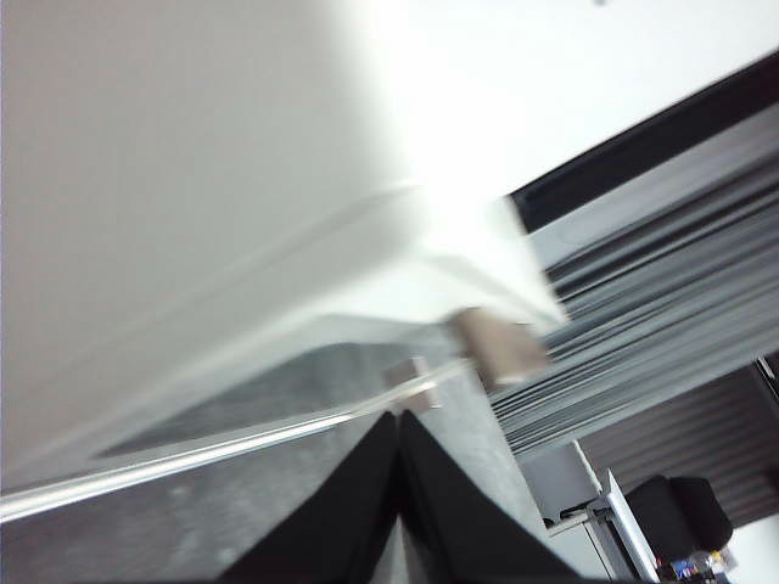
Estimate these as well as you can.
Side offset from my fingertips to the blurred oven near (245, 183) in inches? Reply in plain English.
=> Roughly 1.2 in to the left for the blurred oven near (245, 183).
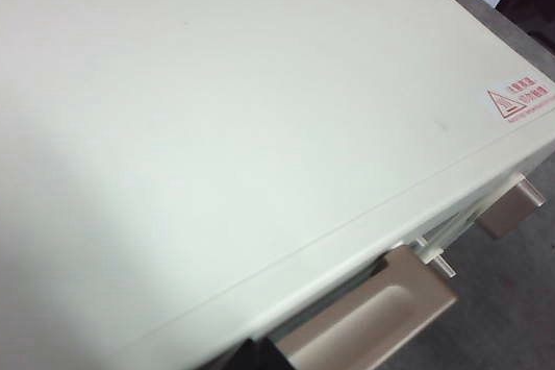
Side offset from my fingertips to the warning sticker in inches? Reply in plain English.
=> Roughly 4.6 in to the right for the warning sticker.
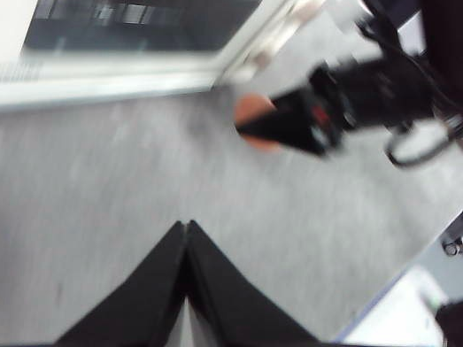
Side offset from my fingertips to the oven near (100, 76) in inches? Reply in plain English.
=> Roughly 3.3 in to the left for the oven near (100, 76).
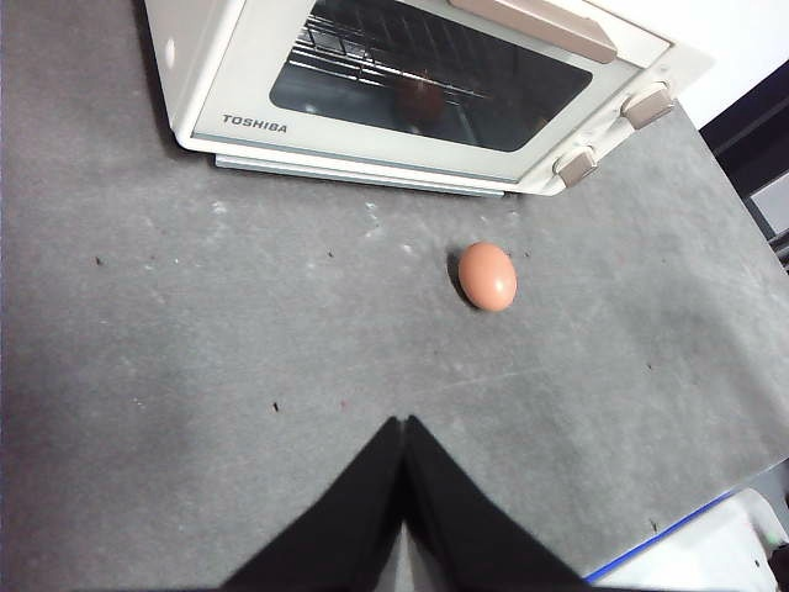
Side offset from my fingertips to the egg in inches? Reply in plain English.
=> Roughly 2.5 in to the right for the egg.
